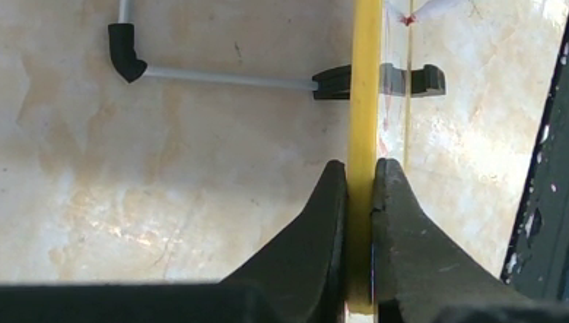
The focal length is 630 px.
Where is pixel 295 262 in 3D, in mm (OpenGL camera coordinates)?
(2, -13, -87)

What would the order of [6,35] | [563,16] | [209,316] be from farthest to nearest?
[563,16] → [6,35] → [209,316]

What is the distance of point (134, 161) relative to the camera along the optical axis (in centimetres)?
29.1

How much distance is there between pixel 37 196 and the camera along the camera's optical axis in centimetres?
27.2

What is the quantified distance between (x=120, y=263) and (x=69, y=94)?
0.250 ft

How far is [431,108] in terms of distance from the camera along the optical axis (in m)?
0.38

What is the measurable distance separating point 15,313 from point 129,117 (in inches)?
10.21

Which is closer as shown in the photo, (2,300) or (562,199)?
(2,300)

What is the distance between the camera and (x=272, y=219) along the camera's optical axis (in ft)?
1.07

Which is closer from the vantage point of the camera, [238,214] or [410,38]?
[238,214]

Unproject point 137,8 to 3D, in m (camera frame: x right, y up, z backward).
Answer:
(-0.065, 0.069, -0.287)

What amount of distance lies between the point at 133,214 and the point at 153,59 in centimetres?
6.9

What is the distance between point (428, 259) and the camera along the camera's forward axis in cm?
8.7

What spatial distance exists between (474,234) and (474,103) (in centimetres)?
8.5

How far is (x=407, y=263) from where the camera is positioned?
0.280 ft

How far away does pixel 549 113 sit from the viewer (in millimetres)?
435

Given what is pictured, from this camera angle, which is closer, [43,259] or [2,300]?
[2,300]

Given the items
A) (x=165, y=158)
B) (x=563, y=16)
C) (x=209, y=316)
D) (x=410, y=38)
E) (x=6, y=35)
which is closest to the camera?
(x=209, y=316)

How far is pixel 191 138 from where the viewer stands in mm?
303

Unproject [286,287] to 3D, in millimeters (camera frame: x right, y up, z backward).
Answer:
(1, -15, -78)

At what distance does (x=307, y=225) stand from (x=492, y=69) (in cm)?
33.6

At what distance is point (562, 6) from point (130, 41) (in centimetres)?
32.1

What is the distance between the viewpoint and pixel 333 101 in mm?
341
